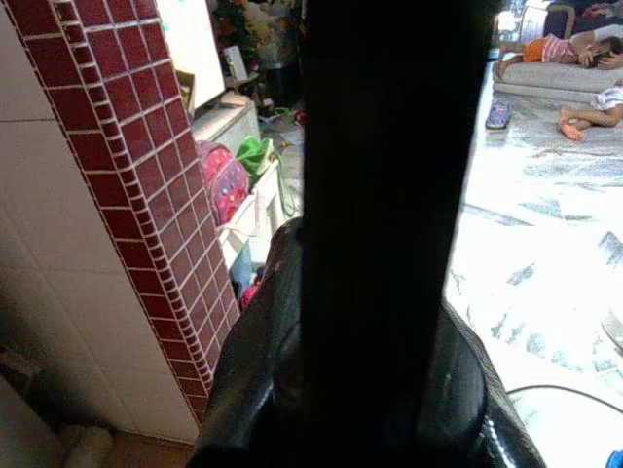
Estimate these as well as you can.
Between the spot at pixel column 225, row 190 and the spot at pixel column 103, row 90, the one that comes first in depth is the spot at pixel column 103, row 90.
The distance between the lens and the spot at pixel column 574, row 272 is 1179mm.
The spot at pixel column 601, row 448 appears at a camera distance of 784mm.
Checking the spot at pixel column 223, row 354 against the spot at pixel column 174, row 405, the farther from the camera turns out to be the spot at pixel column 174, row 405.
